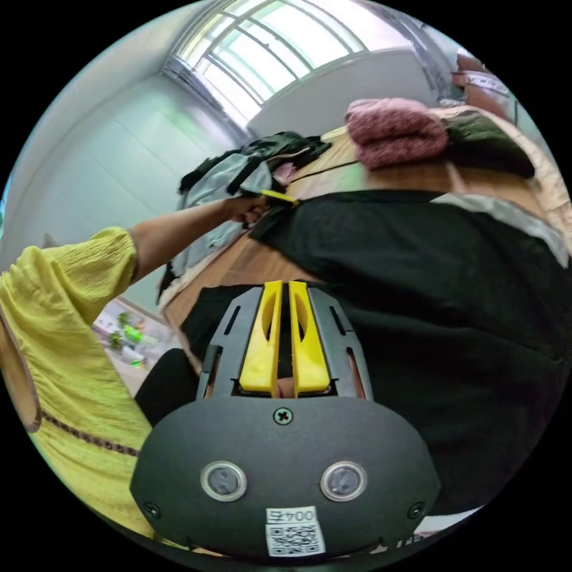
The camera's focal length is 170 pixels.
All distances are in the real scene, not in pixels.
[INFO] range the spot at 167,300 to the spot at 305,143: 1343 mm.
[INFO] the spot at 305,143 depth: 820 mm.
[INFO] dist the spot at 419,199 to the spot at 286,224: 404 mm.
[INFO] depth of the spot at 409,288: 187 mm.
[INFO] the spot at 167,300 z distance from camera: 910 mm.
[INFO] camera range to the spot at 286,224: 540 mm.
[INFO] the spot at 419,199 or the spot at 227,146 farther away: The spot at 227,146.
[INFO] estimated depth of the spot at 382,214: 322 mm.
